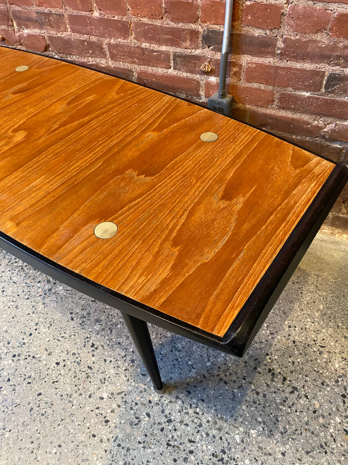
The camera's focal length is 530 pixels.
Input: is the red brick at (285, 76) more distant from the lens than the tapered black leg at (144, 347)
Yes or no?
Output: yes
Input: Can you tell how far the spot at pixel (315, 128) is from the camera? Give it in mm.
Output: Approximately 1523 mm.
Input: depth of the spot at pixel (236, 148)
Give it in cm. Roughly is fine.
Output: Estimated at 132 cm.
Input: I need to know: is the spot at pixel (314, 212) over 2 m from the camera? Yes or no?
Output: no
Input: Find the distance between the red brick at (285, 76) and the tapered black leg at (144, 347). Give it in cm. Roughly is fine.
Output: Looks like 81 cm.
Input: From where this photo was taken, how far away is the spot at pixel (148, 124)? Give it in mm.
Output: 1395 mm, roughly.
